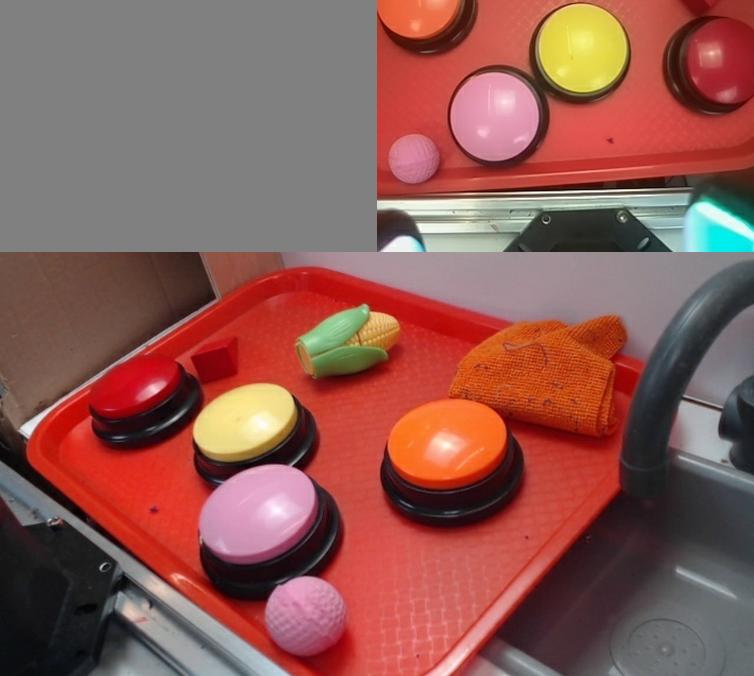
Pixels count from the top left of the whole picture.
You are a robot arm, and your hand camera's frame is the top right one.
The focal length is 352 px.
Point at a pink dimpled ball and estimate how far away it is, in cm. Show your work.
Location: (414, 159)
Edge pixels: (387, 159), (439, 159)
Size in pixels = 439 − 387 = 52 px
Actual size ≈ 4.0 cm
Depth = focal length × actual size ÷ size in pixels = 352 × 4.0 ÷ 52 = 27.1 cm
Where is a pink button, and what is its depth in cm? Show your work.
Location: (495, 114)
Edge pixels: (498, 66), (498, 166)
Size in pixels = 166 − 66 = 100 px
Actual size ≈ 8.1 cm
Depth = focal length × actual size ÷ size in pixels = 352 × 8.1 ÷ 100 = 28.5 cm
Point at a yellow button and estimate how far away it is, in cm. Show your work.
Location: (581, 49)
Edge pixels: (530, 52), (630, 52)
Size in pixels = 630 − 530 = 100 px
Actual size ≈ 8.1 cm
Depth = focal length × actual size ÷ size in pixels = 352 × 8.1 ÷ 100 = 28.5 cm
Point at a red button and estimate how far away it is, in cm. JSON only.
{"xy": [725, 57], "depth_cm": 27.9}
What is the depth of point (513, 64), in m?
0.309
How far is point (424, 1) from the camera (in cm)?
27.6
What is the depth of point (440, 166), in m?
0.302
